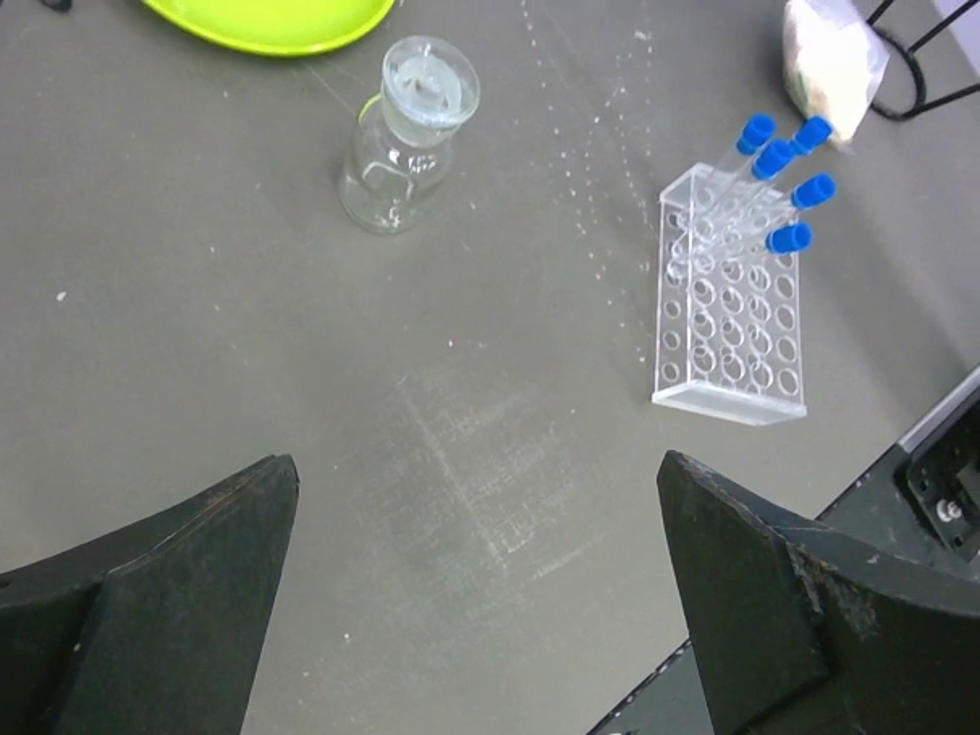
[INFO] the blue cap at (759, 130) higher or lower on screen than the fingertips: higher
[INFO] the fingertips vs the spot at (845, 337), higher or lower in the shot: lower
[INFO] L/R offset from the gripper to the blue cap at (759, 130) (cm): right: 13.3
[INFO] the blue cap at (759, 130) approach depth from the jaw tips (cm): 20.3
